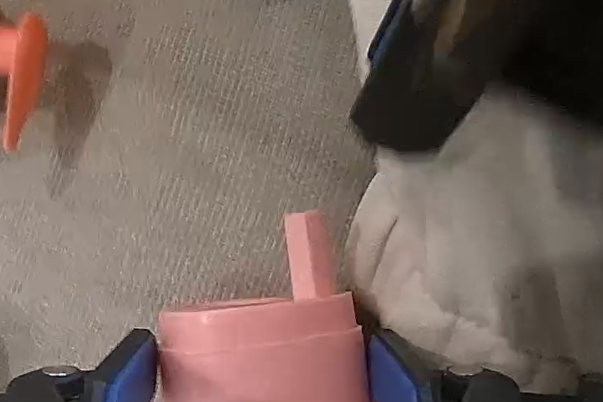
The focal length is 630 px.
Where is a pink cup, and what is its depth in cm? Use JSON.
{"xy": [262, 379], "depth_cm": 13.0}
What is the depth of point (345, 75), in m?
0.180
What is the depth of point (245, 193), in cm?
17.8
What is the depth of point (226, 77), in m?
0.186
